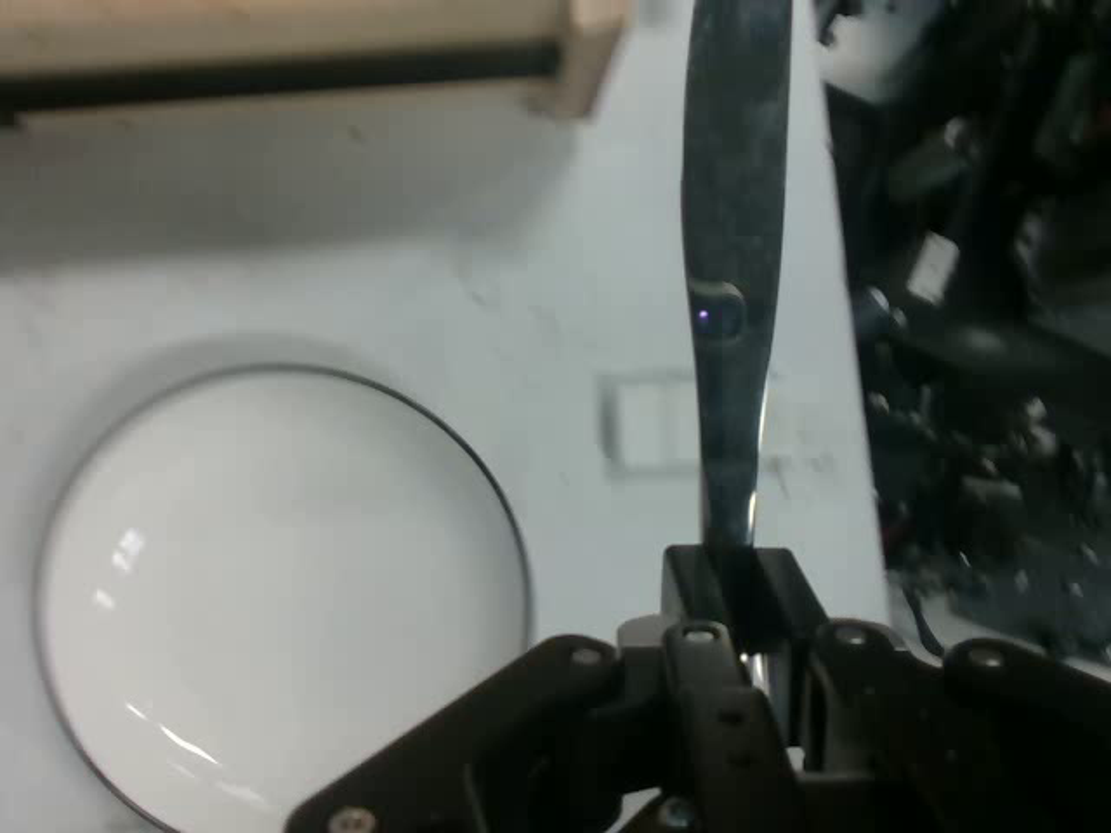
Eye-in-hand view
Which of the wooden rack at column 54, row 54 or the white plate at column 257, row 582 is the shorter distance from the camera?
the wooden rack

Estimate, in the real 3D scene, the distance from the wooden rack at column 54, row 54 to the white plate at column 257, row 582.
around 7.8 in

